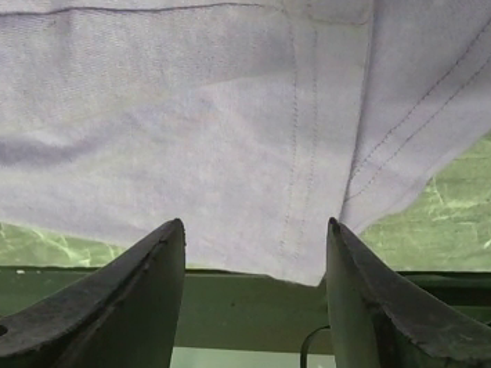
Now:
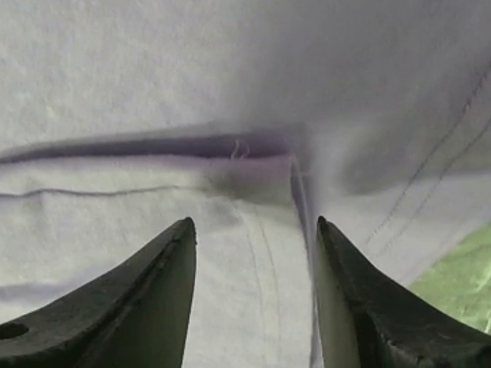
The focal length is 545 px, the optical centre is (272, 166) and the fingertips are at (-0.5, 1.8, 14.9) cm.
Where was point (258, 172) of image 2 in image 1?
out of view
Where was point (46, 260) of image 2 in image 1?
[67, 99]
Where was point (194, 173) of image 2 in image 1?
out of view
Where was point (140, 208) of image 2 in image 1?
[186, 31]
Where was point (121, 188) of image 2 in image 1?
[167, 4]
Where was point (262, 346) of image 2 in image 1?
[282, 230]
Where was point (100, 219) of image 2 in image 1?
[137, 45]
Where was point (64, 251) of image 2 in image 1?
[89, 87]
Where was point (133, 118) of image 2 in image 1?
out of view
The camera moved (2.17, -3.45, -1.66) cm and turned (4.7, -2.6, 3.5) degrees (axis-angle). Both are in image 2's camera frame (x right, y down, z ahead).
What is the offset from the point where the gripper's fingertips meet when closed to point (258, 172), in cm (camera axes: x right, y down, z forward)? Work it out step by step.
Match in image 1: out of view, so can't triangulate
Depth by eye ≈ 14.6 cm
Right of the camera = (x − centre x) × depth / focal length = (258 − 272) × 14.6 / 545 = -0.4 cm
Down from the camera = (y − centre y) × depth / focal length = (172 − 166) × 14.6 / 545 = 0.2 cm
Offset = (right, down, depth) − fingertips = (-0.4, 0.2, 14.6) − (-0.5, 1.8, 14.9) = (0.1, -1.6, -0.3) cm
Between the fingers? maybe
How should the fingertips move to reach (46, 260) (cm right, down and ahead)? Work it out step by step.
Match in image 1: (67, 99)
Lens distortion: small
With the camera's turn undone = (67, 99) rotated by (-4.7, 2.6, -3.5) degrees = (94, 156)
Shift in y = 156 − 260 = -104 px
Pixels from centre = 156 − 166 = -10 px
Depth = (focal length × move down − pixels from centre × move ahead) / shift = (545 × (-3.45) − (-10) × (-1.66)) / (-104) = (-1880.25 − 16.6) / (-104) = -1896.85 / (-104) = 18.2 cm
Right of the camera = (x − centre x) × depth / focal length = (46 − 272) × 18.2 / 545 = -7.5 cm
Down from the camera = (y − centre y) × depth / focal length = (260 − 166) × 18.2 / 545 = 3.1 cm
Offset = (right, down, depth) − fingertips = (-7.5, 3.1, 18.2) − (-0.5, 1.8, 14.9) = (-7.0, 1.3, 3.3) cm
Between the fingers? no
